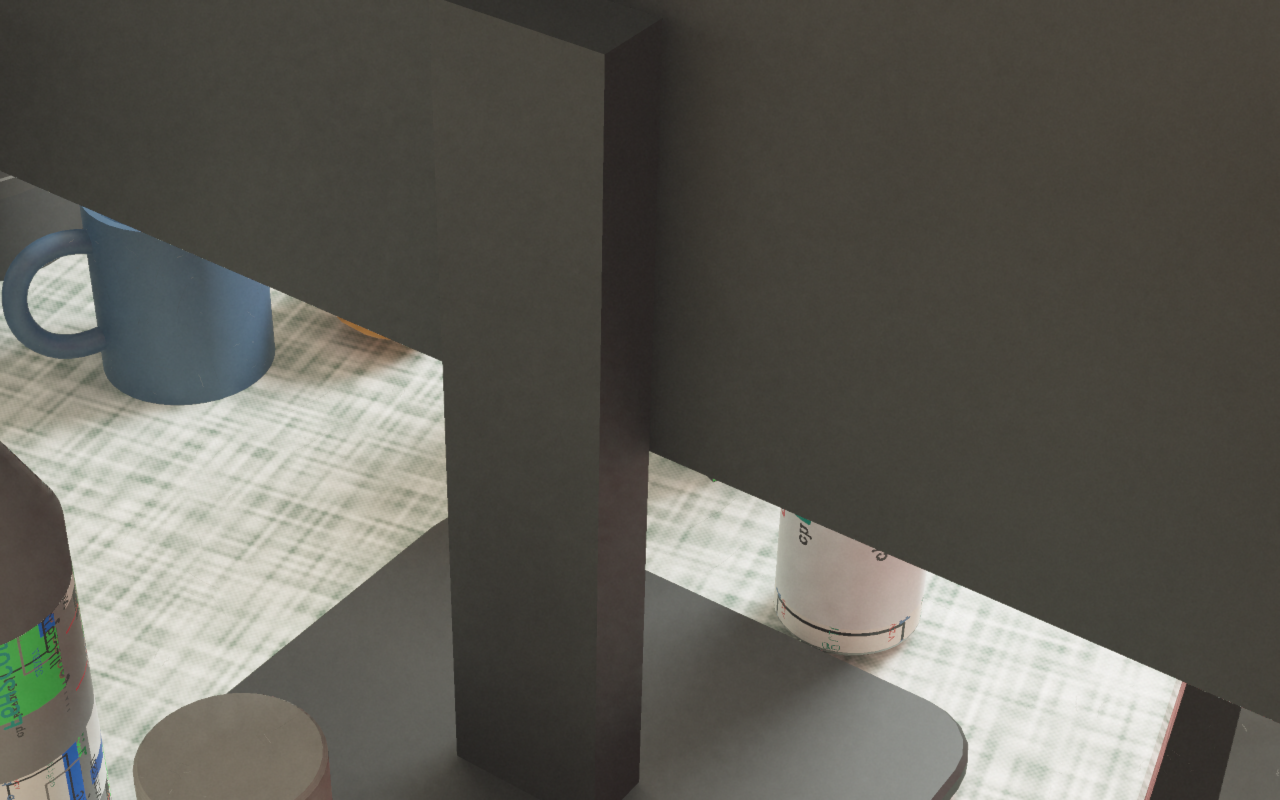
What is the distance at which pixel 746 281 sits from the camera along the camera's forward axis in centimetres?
58.1

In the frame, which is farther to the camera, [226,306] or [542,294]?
[226,306]

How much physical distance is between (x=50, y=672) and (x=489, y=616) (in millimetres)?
130

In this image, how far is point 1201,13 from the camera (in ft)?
1.536

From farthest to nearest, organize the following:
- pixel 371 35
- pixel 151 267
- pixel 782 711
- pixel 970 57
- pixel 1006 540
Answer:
pixel 151 267 → pixel 782 711 → pixel 371 35 → pixel 1006 540 → pixel 970 57

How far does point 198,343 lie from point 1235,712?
83.1 cm

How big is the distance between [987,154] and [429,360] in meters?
0.437

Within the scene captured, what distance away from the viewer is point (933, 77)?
51.6 cm

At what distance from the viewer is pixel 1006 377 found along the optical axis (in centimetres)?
54.6

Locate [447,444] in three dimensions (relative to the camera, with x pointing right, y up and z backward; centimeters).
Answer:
(-5.6, -1.3, -64.3)

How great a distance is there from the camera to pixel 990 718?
752mm

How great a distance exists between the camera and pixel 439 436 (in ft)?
2.871

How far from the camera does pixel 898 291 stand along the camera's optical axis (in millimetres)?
552

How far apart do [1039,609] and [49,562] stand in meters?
0.272

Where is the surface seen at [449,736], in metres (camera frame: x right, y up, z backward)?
(-0.063, -0.111, -0.725)

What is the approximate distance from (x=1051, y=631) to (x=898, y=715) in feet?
0.271

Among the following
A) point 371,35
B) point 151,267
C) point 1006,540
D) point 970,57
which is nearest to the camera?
point 970,57

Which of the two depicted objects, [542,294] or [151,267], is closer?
[542,294]

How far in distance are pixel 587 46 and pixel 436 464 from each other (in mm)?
347

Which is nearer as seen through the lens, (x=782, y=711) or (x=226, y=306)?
(x=782, y=711)

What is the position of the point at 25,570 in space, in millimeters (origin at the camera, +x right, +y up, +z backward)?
(-169, -47, -605)

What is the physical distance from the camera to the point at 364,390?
2.951 feet

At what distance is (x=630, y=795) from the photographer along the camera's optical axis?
0.705 metres
